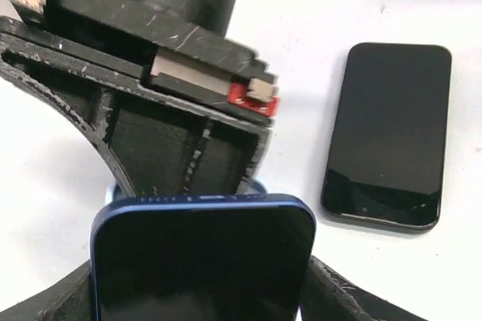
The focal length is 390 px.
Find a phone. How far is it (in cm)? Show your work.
Location: (385, 164)
Endpoints: (333, 130), (445, 139)
Span in pixels = √((445 - 333)² + (139 - 130)²) = 112 px
Physical span ≈ 7.0 cm
Depth = focal length · physical span / span in pixels = 390 · 7.0 / 112 = 24.4 cm
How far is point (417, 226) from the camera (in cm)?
23.5
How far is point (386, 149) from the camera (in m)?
0.257
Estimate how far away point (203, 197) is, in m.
0.120
